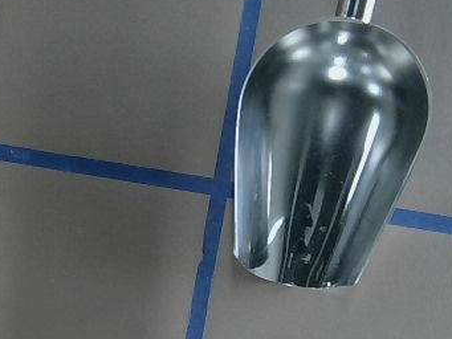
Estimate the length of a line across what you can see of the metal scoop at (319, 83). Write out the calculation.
Physical size ≈ 9.1 cm
Opposite edges: (256, 62), (427, 119)
Size in pixels = √((427 − 256)² + (119 − 62)²) = 180 px
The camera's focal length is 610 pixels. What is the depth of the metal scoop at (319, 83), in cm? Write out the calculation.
Distance = focal length × physical size ÷ size in pixels = 610 × 9.1 ÷ 180 = 30.8 cm
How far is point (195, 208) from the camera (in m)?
0.36
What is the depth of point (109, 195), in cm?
36.5
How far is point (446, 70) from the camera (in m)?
0.35
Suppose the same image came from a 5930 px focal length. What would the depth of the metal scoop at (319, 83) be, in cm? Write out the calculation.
Distance = focal length × physical size ÷ size in pixels = 5930 × 9.1 ÷ 180 = 299.8 cm
